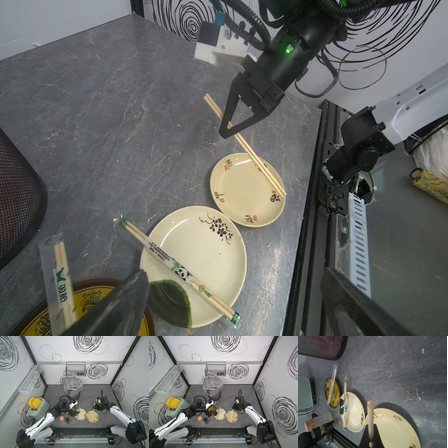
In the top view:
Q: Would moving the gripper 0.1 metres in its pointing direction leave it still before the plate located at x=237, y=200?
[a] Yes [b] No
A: [a] Yes
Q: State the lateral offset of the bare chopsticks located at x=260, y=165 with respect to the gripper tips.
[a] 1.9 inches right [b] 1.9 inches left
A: [a] 1.9 inches right
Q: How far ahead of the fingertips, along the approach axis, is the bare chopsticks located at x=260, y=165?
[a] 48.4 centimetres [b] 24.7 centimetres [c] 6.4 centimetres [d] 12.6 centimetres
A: [b] 24.7 centimetres
